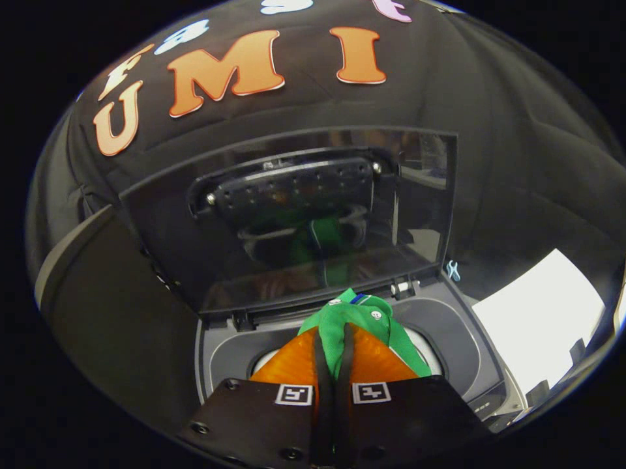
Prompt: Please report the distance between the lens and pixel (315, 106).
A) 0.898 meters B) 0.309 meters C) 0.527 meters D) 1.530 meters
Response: C) 0.527 meters

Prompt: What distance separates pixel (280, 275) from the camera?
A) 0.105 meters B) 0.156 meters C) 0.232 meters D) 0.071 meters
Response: C) 0.232 meters

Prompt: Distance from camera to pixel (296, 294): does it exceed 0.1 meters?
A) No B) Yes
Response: B) Yes

